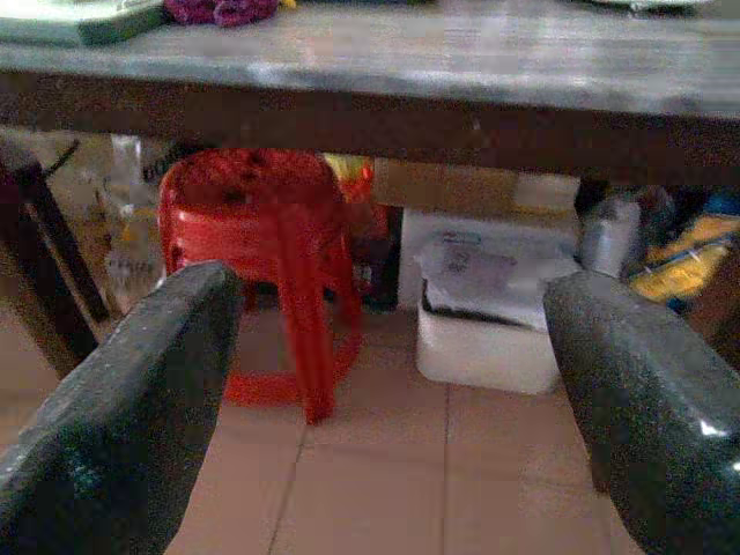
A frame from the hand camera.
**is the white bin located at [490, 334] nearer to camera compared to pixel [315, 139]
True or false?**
False.

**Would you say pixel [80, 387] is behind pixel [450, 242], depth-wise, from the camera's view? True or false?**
False.

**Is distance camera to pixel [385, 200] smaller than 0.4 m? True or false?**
False.

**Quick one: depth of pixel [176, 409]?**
0.07 m.

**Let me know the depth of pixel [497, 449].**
0.89 m.

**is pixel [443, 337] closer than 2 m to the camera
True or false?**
True.

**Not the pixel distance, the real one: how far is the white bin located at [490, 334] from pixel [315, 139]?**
0.54 m.

